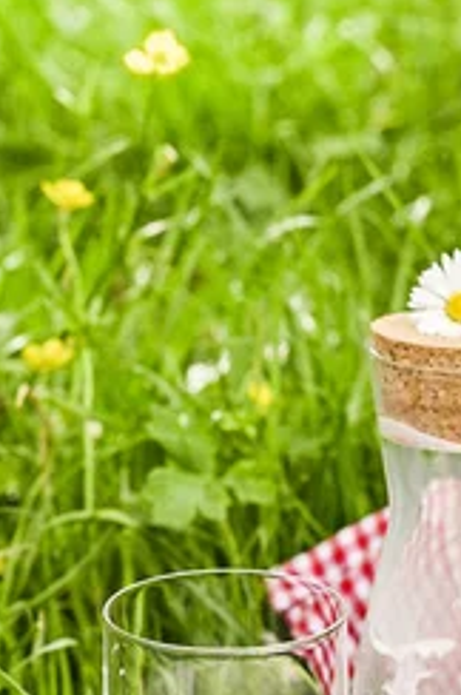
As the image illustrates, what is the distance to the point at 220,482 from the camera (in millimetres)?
2088

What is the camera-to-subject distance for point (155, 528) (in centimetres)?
217

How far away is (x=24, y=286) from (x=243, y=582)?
3.27 feet

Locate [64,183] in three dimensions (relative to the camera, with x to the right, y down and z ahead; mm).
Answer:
(-169, -166, 2368)

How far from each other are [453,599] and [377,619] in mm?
57

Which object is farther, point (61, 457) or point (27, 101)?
point (27, 101)

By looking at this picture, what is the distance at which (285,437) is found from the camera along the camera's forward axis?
86.1 inches

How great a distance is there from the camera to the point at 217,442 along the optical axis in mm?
2222

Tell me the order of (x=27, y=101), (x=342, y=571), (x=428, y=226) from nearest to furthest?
(x=342, y=571) < (x=428, y=226) < (x=27, y=101)

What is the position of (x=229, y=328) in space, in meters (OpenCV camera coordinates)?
(0.00, -0.02, 2.45)

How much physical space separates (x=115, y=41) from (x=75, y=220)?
0.98 m

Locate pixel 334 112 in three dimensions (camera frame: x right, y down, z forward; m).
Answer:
(0.16, -0.36, 3.60)

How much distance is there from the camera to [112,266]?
2.76m

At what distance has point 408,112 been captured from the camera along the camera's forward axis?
363cm

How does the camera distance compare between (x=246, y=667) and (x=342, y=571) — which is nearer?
(x=246, y=667)

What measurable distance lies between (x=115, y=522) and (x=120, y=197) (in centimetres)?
109

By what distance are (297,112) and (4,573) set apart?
1.55m

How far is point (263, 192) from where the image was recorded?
3106mm

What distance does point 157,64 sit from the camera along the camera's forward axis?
215 centimetres

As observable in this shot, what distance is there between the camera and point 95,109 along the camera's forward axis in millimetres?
3582

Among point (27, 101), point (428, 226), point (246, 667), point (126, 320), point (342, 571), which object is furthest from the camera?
point (27, 101)

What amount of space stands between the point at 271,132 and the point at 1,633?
158 centimetres
